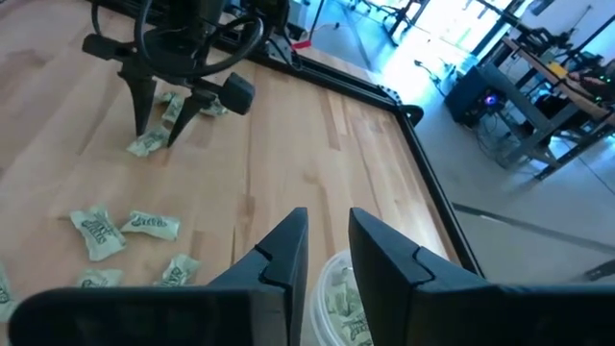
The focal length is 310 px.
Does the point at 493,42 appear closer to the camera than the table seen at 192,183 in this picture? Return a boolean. false
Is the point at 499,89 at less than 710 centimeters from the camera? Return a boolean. true
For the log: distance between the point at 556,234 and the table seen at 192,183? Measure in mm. Straight line: 3271 millimeters.
